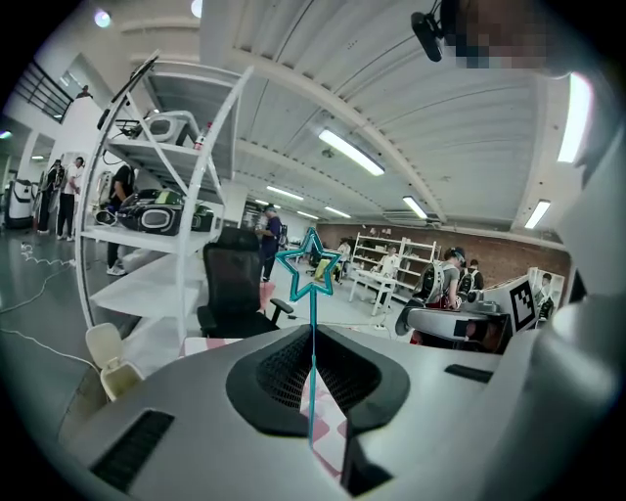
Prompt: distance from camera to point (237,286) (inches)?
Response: 43.4 in, roughly.

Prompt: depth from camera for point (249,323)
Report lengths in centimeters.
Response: Around 104.2 cm.

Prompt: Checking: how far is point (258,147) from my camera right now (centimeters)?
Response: It's about 277.2 cm away.

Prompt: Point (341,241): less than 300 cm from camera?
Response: No.

